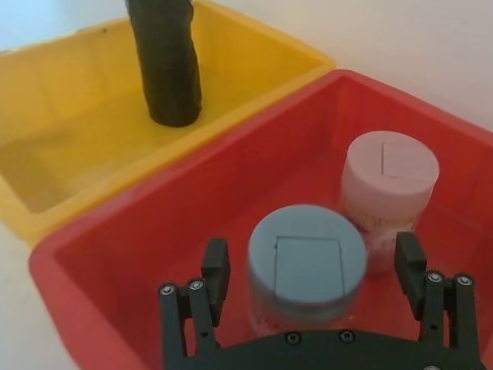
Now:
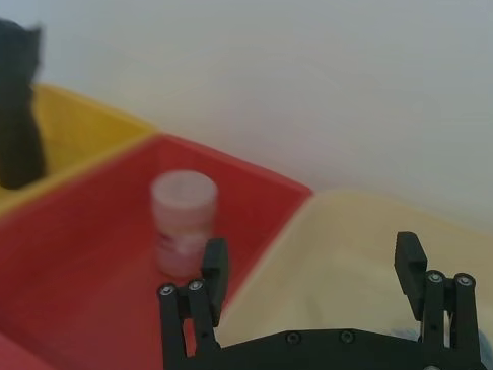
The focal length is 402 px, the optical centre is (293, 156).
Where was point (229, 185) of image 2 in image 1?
[435, 152]
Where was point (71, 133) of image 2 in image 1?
[228, 61]
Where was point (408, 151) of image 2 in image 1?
out of view
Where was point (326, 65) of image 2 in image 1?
out of view
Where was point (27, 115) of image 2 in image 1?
[185, 35]
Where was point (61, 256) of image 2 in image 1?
[216, 223]
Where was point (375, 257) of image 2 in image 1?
out of view
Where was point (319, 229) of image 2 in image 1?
out of view
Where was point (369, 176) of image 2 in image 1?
out of view
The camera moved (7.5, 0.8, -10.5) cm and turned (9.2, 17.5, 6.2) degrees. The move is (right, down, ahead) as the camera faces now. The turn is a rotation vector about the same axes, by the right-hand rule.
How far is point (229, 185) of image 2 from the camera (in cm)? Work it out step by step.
Same point in image 1: (435, 152)
Lens distortion: small
Without the rotation = (435, 152) rotated by (-9.2, -17.5, -6.2) degrees = (310, 208)
Parallax in x = 310 - 229 = 81 px
Pixels from centre = 310 - 293 = 17 px
Depth = (focal length * move right - pixels from centre * move ahead) / parallax = (402 * 7.5 - 17 * (-10.5)) / 81 = (3015 - (-178.5)) / 81 = 3193.5 / 81 = 39.4 cm
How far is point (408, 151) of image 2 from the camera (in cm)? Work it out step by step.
Same point in image 1: out of view, so can't triangulate
Depth: about 40.5 cm
